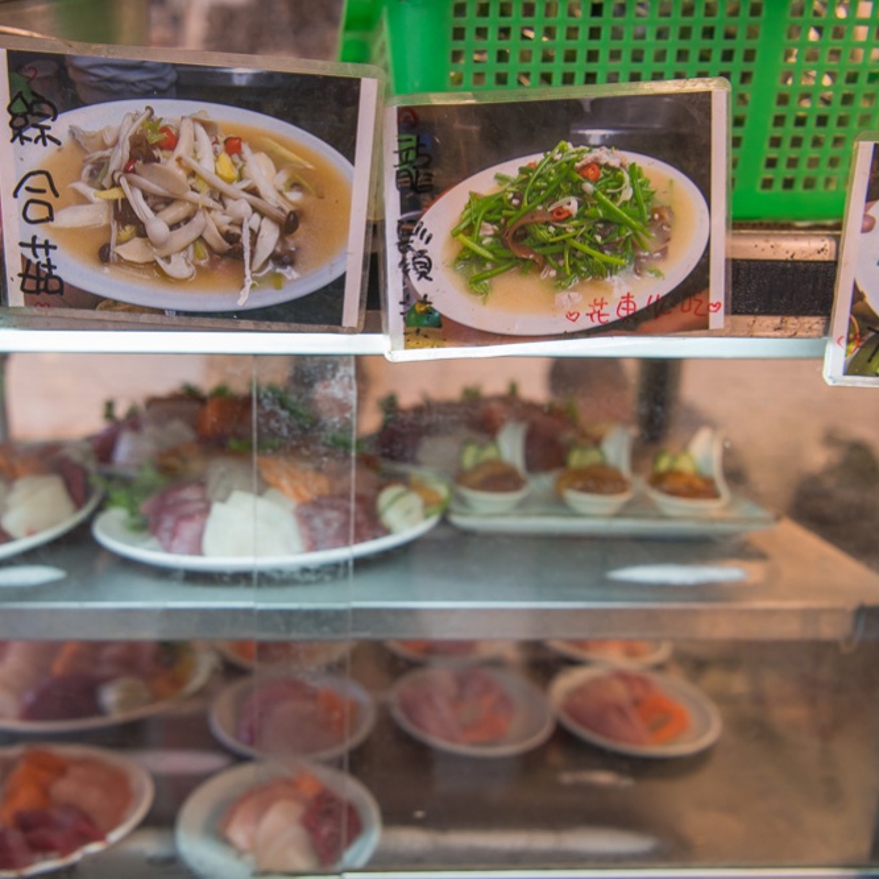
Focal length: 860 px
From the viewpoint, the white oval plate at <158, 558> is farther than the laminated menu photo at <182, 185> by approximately 29.8 cm.
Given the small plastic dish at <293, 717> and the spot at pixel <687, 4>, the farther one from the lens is the small plastic dish at <293, 717>.
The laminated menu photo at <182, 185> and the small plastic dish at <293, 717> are 55.4 cm apart.
